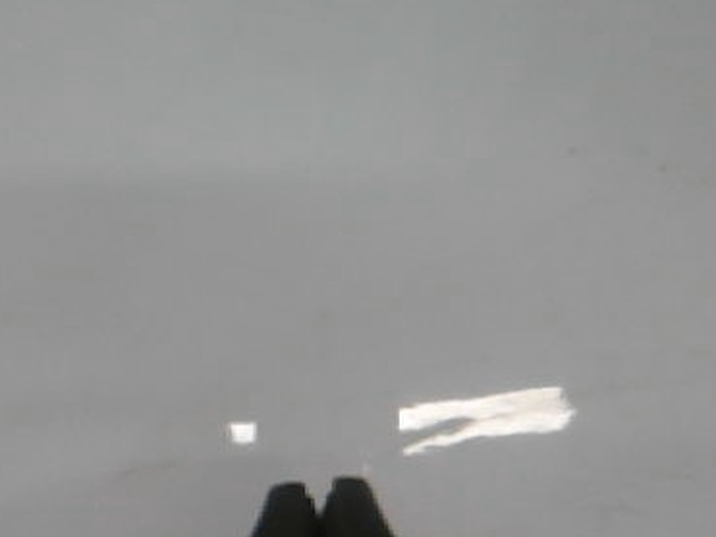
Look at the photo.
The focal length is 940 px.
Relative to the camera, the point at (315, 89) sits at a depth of 17.1 cm.
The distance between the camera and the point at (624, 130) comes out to 17.1 cm.
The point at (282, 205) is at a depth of 16.9 cm.
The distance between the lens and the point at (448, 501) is 16.6 cm.
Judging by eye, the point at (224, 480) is 16.6 cm from the camera.
